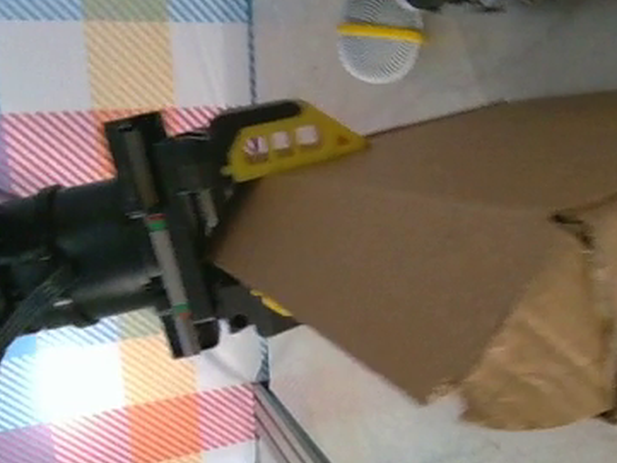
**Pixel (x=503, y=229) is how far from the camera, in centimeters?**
12.4 centimeters.

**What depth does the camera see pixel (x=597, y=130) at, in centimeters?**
19.1 centimeters.

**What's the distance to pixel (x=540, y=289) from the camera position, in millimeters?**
111 millimeters.

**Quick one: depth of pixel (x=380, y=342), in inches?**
5.4 inches.

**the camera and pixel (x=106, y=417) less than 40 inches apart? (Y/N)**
Y.

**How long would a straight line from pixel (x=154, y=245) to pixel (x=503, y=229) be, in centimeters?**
16.3 centimeters.

